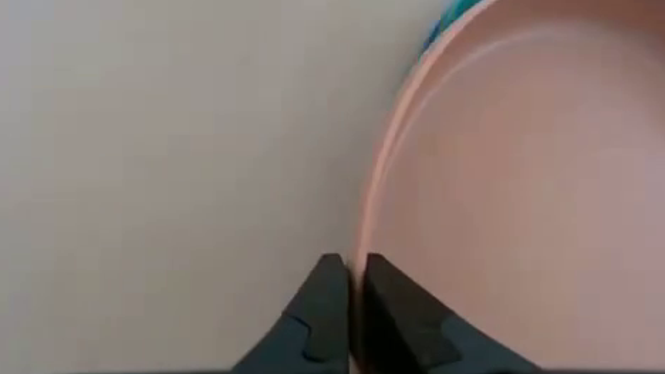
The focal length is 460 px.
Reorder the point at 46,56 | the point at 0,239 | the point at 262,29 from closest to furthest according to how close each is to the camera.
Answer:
the point at 0,239 → the point at 46,56 → the point at 262,29

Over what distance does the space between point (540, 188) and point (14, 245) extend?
22.3 cm

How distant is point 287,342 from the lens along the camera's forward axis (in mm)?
64

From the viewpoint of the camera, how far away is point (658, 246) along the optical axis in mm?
168

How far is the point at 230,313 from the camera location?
0.228m

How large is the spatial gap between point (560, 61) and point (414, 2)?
0.683 feet

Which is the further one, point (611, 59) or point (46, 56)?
point (46, 56)

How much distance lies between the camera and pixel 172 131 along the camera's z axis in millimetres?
248

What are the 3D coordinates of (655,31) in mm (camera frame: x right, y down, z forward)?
(112, -54, 169)

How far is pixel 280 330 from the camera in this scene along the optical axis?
68mm

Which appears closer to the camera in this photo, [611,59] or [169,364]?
[611,59]

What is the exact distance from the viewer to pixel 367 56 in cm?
31.2

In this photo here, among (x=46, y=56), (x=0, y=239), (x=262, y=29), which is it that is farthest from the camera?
(x=262, y=29)

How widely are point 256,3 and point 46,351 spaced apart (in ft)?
0.754

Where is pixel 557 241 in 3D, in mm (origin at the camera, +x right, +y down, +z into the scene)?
(73, 18, 154)

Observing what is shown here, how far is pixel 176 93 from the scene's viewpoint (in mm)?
257

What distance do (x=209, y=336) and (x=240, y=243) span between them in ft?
0.163

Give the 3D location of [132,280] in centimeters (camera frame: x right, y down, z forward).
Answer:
(-9.8, 4.6, 21.7)

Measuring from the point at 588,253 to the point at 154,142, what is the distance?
8.11 inches

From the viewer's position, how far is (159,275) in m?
0.222

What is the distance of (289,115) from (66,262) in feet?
0.473

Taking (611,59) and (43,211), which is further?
(43,211)

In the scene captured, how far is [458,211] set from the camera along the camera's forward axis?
0.140 metres
